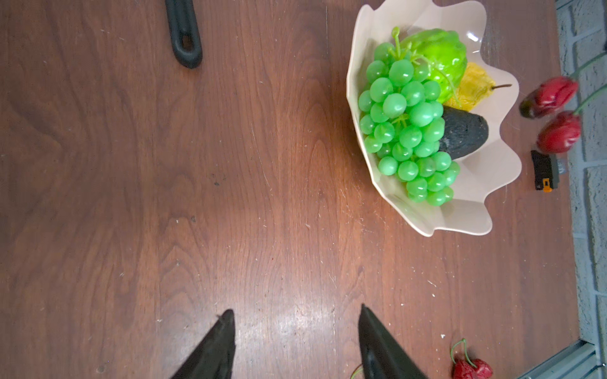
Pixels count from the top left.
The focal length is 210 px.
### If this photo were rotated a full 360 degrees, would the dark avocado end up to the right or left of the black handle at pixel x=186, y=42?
Right

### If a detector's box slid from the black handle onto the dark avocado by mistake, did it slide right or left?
Right

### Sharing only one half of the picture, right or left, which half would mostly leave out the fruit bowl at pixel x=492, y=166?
Left

